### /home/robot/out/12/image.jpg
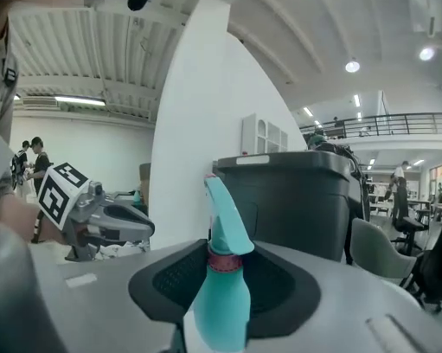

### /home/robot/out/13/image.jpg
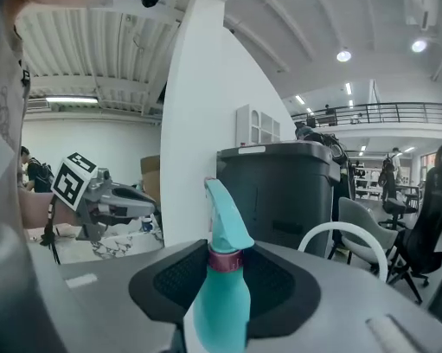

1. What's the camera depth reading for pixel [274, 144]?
43.2 cm
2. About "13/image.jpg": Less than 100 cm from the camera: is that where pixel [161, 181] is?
yes
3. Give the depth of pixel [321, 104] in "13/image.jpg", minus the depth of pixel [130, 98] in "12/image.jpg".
183.8 cm
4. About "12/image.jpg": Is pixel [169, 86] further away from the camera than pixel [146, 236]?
yes
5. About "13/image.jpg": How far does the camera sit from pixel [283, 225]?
46.3 cm
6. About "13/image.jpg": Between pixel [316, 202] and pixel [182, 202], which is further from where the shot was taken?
pixel [182, 202]
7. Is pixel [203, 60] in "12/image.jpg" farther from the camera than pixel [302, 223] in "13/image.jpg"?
yes
